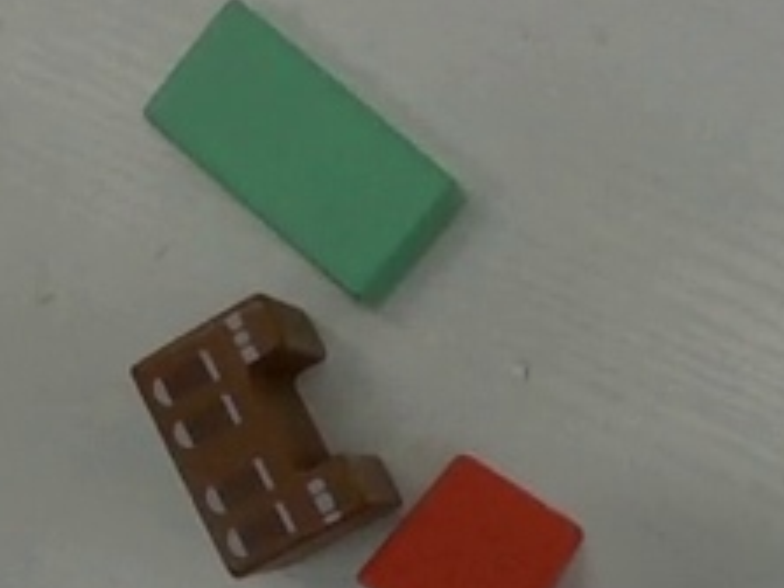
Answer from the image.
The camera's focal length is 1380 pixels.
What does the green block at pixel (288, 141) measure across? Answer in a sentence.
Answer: It's about 2.8 centimetres across.
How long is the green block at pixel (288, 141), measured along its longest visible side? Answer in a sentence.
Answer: I'd put the green block at pixel (288, 141) at 5.9 centimetres.
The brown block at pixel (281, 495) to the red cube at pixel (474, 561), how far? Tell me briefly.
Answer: Just about 3.7 centimetres.
